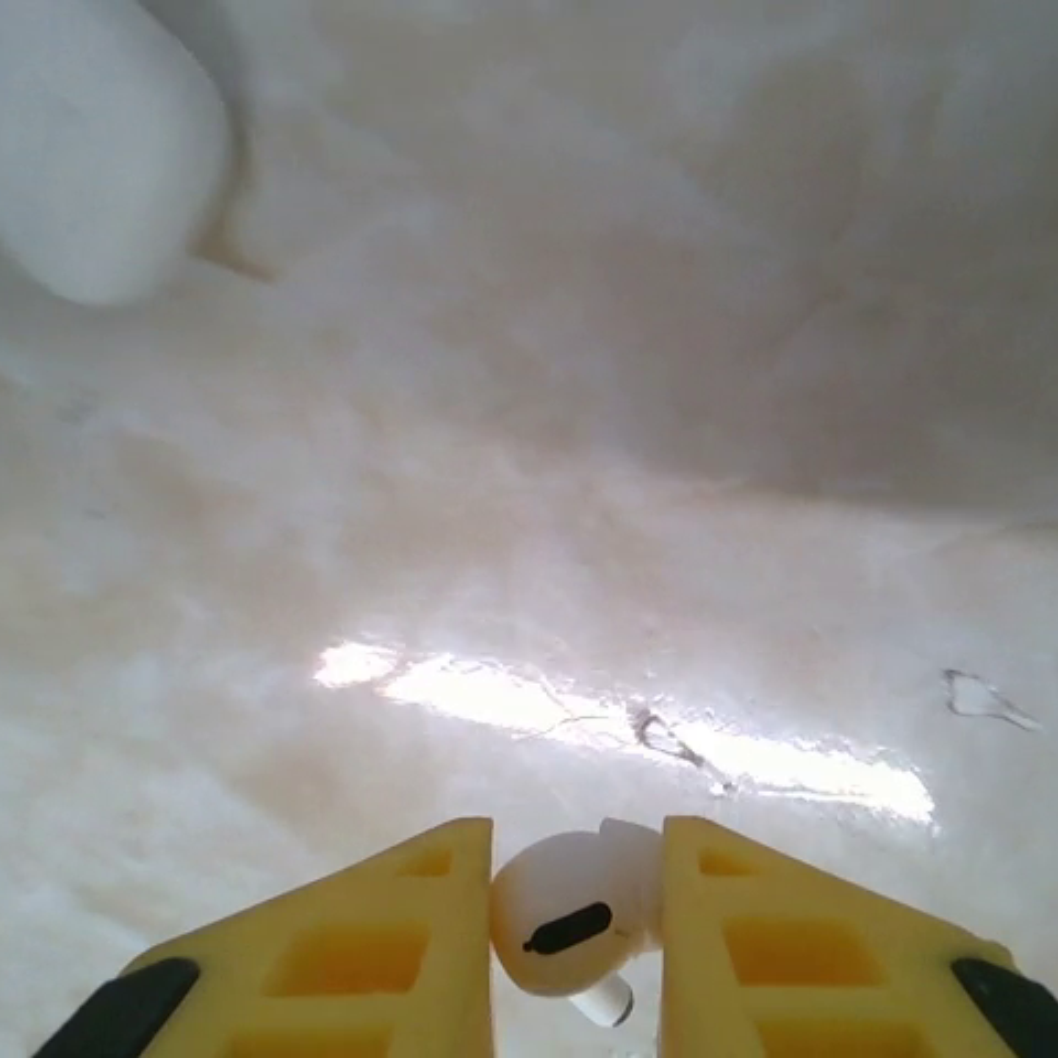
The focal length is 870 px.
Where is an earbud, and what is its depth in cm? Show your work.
Position in the image: (576, 902)
Edge pixels: (572, 998), (577, 831)
Apparent size = √((577 - 572)² + (998 - 831)²) = 167 px
Actual size ≈ 1.6 cm
Depth = focal length × actual size / apparent size = 870 × 1.6 / 167 = 8.3 cm
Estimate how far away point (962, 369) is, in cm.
12.6
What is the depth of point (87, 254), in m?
0.136
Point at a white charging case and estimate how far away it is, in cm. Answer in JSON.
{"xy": [71, 122], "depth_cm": 12.7}
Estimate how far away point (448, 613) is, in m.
0.158
